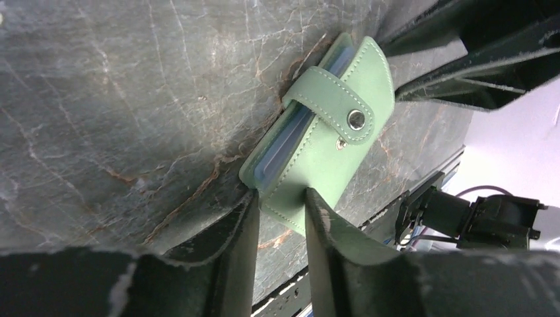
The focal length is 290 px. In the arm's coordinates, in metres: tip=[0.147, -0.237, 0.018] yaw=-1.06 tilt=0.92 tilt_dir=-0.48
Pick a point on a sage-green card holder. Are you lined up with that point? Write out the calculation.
Sage-green card holder: at (349, 100)
Where the gripper would land if lowered vertically: (280, 195)
Offset right in the image ≈ 0.028 m
Offset up in the image ≈ 0.047 m
Image right, in the arm's axes = (cos(yaw), sin(yaw)) = (cos(-1.06), sin(-1.06)) = (0.489, -0.872)
Image up, in the arm's axes = (-sin(yaw), cos(yaw)) = (0.872, 0.489)
Move = offset right × image right + offset up × image up = 0.028 × (0.489, -0.872) + 0.047 × (0.872, 0.489) = (0.055, -0.001) m
Target = tip + move = (0.147, -0.237) + (0.055, -0.001) = (0.202, -0.238) m
Length of the move = √(0.055² + (-0.001)²) = 0.055 m
Lined up (within 0.02 m)? 0.055 ≥ 0.02, so no
